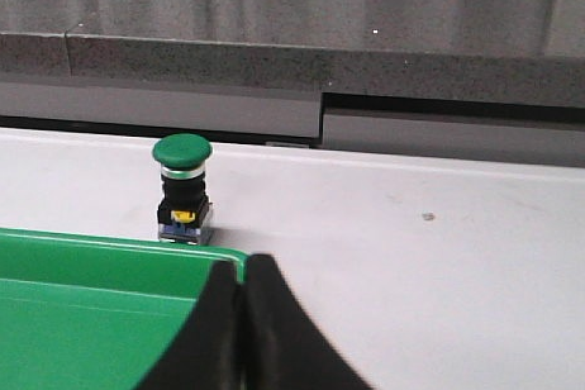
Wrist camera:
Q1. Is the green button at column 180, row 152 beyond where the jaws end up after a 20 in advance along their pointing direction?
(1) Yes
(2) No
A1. (2)

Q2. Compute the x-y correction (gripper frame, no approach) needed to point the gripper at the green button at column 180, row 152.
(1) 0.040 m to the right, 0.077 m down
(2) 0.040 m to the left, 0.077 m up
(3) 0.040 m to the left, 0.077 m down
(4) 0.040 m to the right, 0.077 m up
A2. (3)

